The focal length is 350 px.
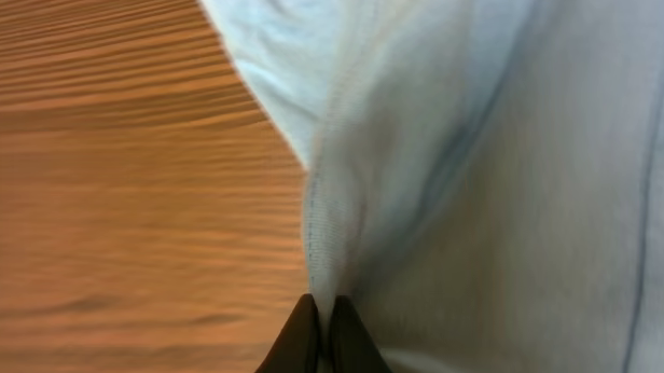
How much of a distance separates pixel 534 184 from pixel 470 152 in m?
0.023

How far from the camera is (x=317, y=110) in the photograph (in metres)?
0.127

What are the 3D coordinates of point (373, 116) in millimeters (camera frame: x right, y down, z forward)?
(14, -24, 122)

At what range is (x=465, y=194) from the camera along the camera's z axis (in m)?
0.122

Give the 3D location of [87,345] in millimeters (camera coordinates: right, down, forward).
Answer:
(-123, 80, 172)

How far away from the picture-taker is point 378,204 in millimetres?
121

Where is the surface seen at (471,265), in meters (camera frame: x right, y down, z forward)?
(0.049, 0.028, 0.123)

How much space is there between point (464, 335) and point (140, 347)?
14.6cm

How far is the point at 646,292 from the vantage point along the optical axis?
11.4 cm

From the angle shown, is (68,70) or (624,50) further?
(68,70)

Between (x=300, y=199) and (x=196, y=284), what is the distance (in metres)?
0.062

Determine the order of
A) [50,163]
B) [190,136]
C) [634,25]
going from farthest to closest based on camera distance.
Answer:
[50,163]
[190,136]
[634,25]

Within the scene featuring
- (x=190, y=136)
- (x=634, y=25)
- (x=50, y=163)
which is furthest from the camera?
(x=50, y=163)

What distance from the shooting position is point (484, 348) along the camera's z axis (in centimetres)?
12.5

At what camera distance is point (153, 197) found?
155mm

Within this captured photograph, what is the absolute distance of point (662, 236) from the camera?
11.3 centimetres

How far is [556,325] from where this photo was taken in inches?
4.66

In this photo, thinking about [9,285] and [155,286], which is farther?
[9,285]

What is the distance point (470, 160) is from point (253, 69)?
3.44 inches

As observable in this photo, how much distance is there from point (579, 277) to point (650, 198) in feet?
0.109

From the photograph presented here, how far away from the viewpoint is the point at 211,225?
0.486ft

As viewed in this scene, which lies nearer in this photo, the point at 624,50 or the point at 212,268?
the point at 624,50

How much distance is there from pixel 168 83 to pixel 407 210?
0.113 meters
